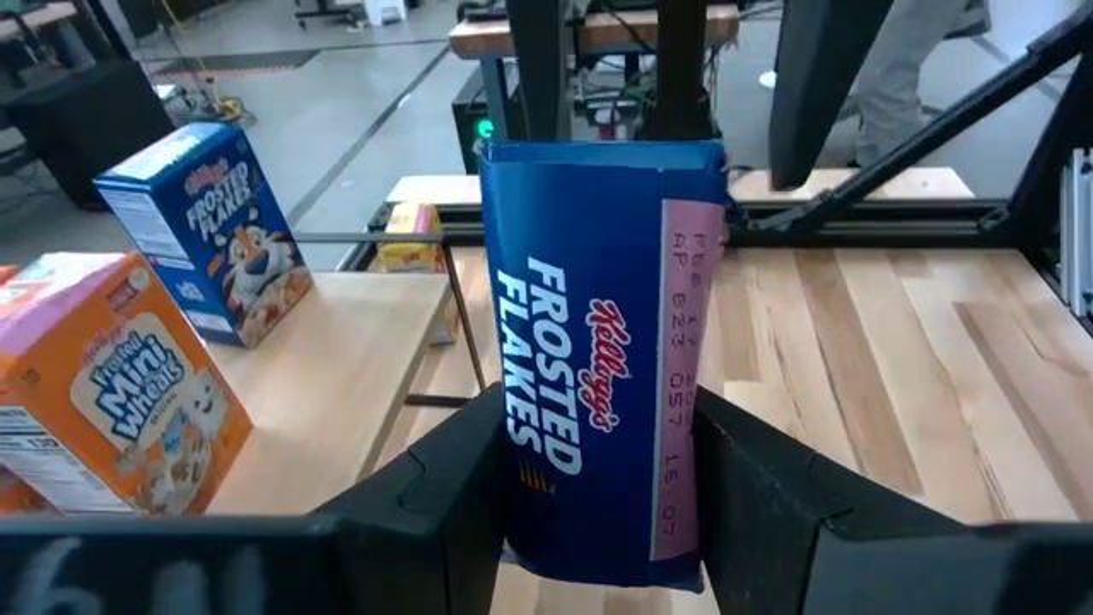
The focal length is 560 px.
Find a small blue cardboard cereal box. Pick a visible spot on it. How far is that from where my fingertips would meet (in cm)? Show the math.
Where the fingertips would meet: at (601, 408), depth ~ 11.0 cm
Small blue cardboard cereal box: at (188, 193), depth ~ 30.3 cm
Forward = object depth - fingertip depth = 30.3 - 11.0 = 19.3 cm
Right of the fingertips ~ -21.0 cm
Down from the fingertips ~ -8.4 cm
Straight-line distance = sqrt(forward**2 + right**2 + down**2) = sqrt(19.3**2 + (-21.0)**2 + (-8.4)**2) = 29.7 cm
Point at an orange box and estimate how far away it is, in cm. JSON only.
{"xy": [123, 417], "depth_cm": 22.5}
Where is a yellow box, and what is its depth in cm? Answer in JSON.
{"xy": [415, 219], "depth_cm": 51.1}
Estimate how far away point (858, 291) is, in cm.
55.9
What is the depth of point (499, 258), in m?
0.08
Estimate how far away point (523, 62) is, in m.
0.10
